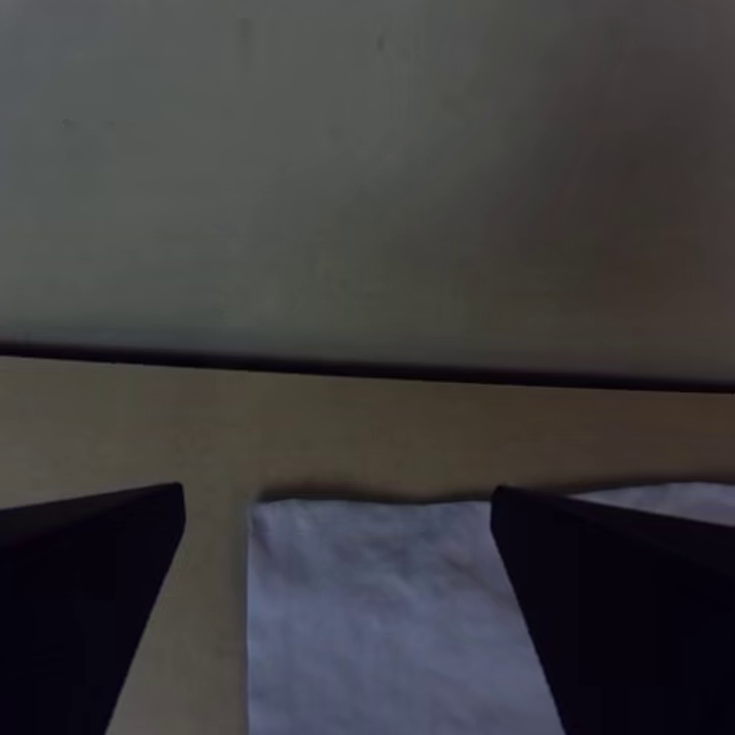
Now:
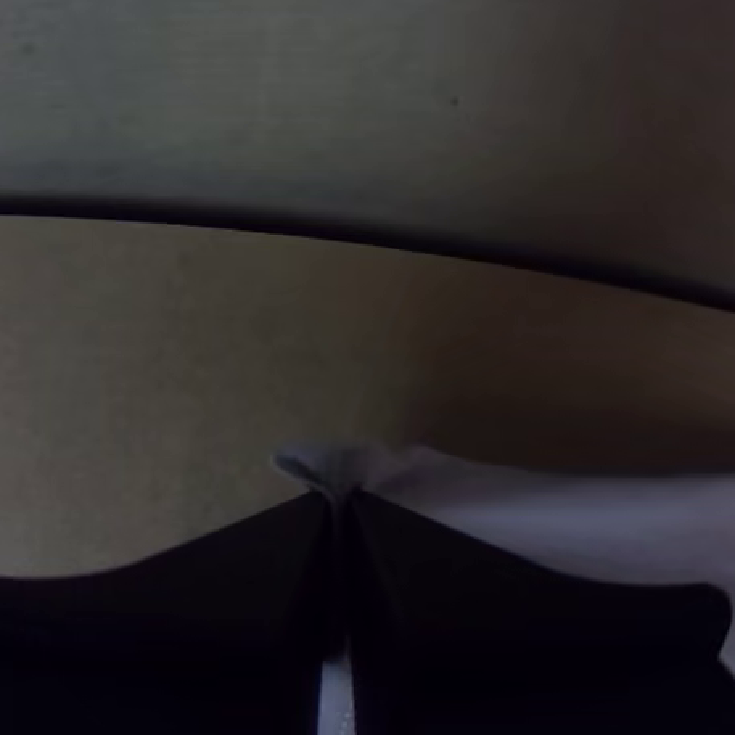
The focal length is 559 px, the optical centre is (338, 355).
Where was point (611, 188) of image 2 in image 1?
[460, 320]
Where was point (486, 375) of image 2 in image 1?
[383, 450]
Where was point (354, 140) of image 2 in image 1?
[288, 310]
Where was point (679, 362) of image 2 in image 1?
[530, 429]
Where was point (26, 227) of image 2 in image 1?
[77, 368]
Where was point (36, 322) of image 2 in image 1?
[92, 430]
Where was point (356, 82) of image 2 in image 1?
[284, 278]
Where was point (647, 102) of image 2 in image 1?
[465, 265]
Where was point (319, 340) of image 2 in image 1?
[274, 435]
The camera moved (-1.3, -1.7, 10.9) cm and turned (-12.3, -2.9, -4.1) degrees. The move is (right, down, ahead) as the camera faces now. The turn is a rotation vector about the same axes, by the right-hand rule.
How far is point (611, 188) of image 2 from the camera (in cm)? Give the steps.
Same point in image 1: (460, 320)
Lens distortion: too large to triangulate
Depth by eye ≈ 17.4 cm
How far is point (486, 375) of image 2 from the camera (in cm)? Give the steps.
Same point in image 1: (383, 450)
Lens distortion: small
With the camera's turn undone = (383, 450) rotated by (12.3, 2.9, 4.1) degrees = (408, 333)
Disparity in x = 408 − 486 = -78 px
Pixels from centre = 408 − 338 = 70 px
Depth = (focal length × move right − pixels from centre × move ahead) / disparity = (559 × (-1.3) − 70 × 10.9) / (-78) = (-726.7 − 763) / (-78) = -1489.7 / (-78) = 19.1 cm
